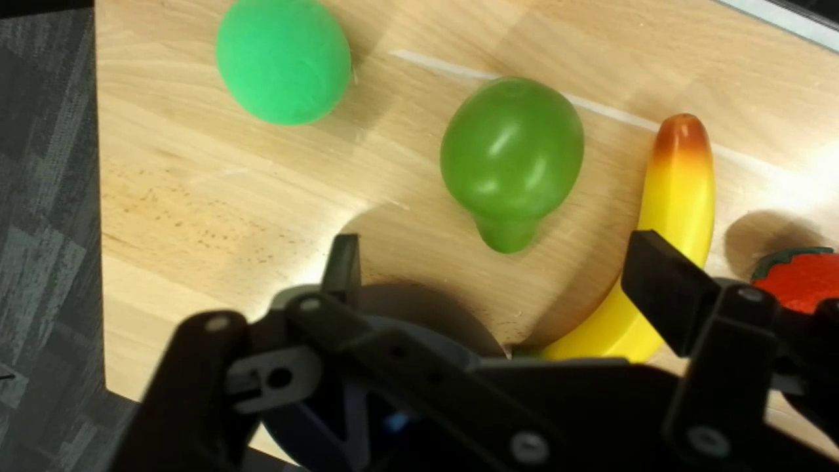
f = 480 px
Of the bench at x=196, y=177 and the banana, nearest the camera position is the banana.
Seen from the camera, the small red fruit lies at a depth of 23 centimetres.
The width across the pear works out to 6 centimetres.
The scene depth at the green ball is 20 centimetres.
Measured from the camera, the pear is 20 centimetres away.
